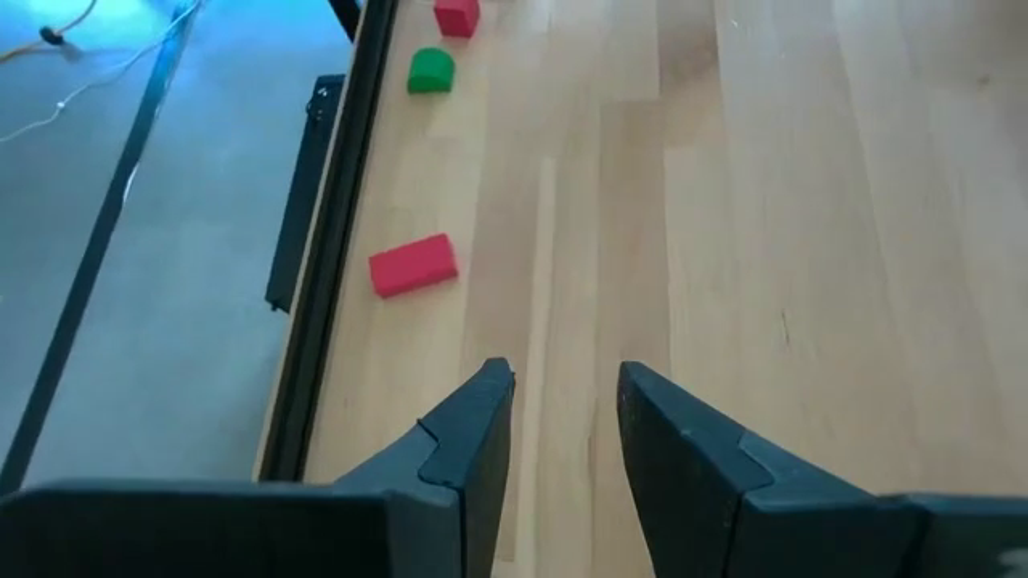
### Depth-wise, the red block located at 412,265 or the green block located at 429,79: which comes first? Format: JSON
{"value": "red block"}

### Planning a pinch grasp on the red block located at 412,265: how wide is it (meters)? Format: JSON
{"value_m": 0.033}

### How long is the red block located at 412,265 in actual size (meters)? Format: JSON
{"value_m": 0.063}

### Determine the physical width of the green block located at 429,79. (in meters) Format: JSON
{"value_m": 0.037}

